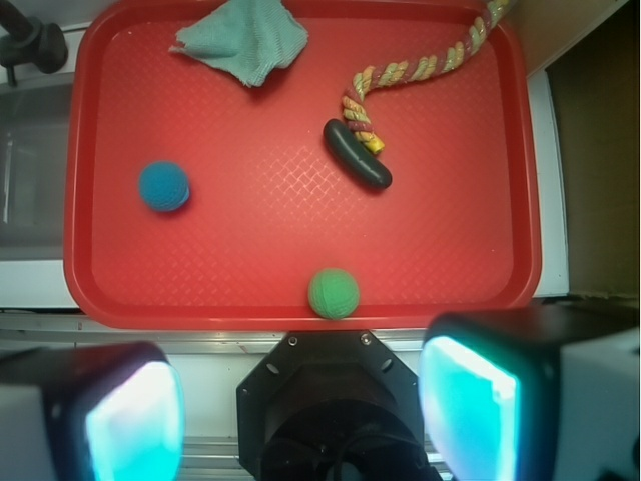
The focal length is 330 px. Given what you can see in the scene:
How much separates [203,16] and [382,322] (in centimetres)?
31.0

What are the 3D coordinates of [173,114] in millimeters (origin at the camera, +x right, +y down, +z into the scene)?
(-114, -114, 284)

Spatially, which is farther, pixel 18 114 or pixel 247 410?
pixel 18 114

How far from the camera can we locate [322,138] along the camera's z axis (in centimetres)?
28.4

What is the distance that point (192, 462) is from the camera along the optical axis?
274mm

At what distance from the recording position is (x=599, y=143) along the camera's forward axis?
0.249 m

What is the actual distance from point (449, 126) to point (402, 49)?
8.2 cm

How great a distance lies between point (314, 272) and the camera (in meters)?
0.278

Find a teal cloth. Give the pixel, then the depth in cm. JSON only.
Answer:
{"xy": [242, 38], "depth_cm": 27.3}

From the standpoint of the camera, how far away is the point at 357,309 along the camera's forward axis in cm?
27.1

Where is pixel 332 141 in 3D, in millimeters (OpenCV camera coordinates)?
(22, -84, 268)

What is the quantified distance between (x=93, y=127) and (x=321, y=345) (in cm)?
27.1

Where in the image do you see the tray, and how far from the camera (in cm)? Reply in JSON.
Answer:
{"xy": [261, 230], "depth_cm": 28.0}

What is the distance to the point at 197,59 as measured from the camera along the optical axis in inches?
11.15

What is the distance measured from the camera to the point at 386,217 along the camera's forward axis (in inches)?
11.09

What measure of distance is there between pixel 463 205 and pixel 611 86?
0.486 feet

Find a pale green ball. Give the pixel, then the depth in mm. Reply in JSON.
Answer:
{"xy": [333, 293], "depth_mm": 246}

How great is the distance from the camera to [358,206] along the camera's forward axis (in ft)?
0.924

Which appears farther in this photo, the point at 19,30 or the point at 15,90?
the point at 15,90

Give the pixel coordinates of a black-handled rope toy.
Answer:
(358, 154)

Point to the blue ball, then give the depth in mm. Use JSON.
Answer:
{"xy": [162, 186], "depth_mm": 250}
